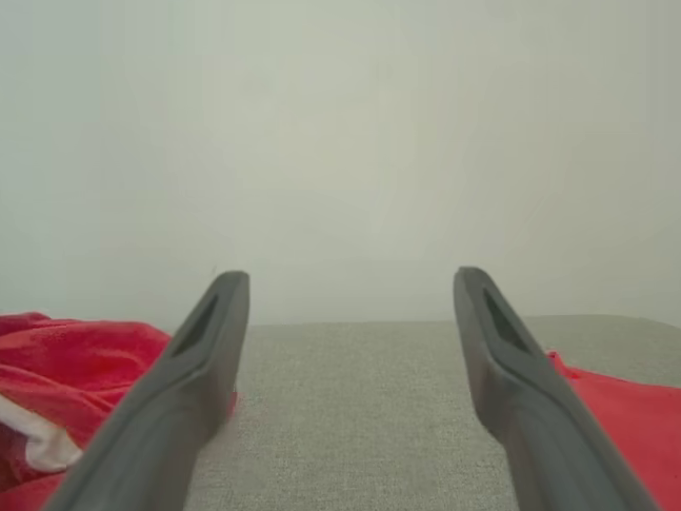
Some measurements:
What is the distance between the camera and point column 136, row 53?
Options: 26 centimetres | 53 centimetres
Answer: 53 centimetres
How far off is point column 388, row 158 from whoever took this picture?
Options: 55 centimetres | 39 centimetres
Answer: 55 centimetres
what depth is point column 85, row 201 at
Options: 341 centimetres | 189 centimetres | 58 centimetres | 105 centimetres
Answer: 58 centimetres
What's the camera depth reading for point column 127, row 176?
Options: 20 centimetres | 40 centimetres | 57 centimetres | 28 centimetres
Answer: 57 centimetres
